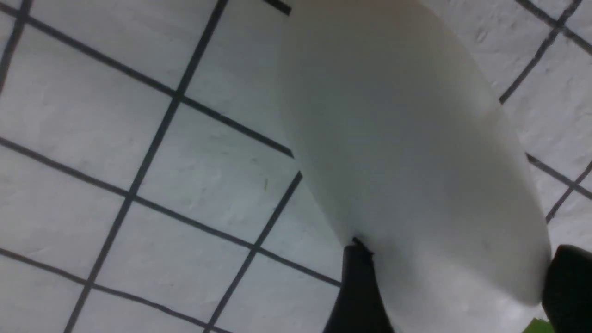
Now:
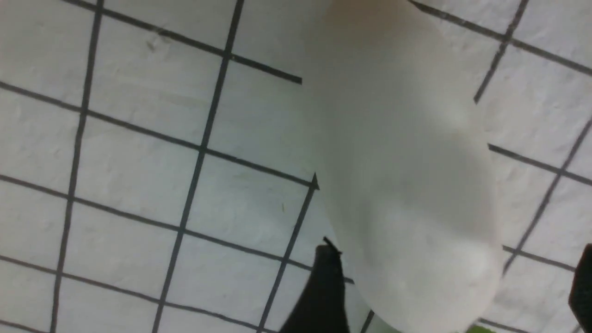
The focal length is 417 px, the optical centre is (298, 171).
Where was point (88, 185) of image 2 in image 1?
[10, 121]
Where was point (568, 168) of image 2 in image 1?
[581, 182]
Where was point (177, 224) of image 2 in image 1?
[127, 187]
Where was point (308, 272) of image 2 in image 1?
[282, 265]
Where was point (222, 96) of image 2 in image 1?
[215, 30]
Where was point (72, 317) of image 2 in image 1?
out of view
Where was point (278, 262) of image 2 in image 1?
[247, 250]
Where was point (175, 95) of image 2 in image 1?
[153, 18]
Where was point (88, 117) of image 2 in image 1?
[27, 26]
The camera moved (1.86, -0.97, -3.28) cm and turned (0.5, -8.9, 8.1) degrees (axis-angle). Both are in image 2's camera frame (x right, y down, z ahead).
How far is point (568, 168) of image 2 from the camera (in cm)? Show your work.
Same point in image 1: (581, 182)
Lens distortion: small
Without the rotation = (581, 182) rotated by (-0.5, 8.9, -8.1) degrees = (686, 137)
Parallax in x = 686 - 568 = 118 px
Pixels from centre = 686 - 298 = 388 px
Depth = (focal length · move right - pixels from centre · move ahead) / parallax = (417 · 1.86 - 388 · (-3.28)) / 118 = (775.62 - (-1272.64)) / 118 = 2048.26 / 118 = 17.4 cm
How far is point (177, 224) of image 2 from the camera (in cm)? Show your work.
Same point in image 1: (127, 187)
Lens distortion: small
Without the rotation = (127, 187) rotated by (-0.5, 8.9, -8.1) degrees = (202, 208)
Parallax in x = 202 - 177 = 25 px
Pixels from centre = 202 - 298 = -96 px
Depth = (focal length · move right - pixels from centre · move ahead) / parallax = (417 · 1.86 - (-96) · (-3.28)) / 25 = (775.62 - 314.88) / 25 = 460.74 / 25 = 18.4 cm
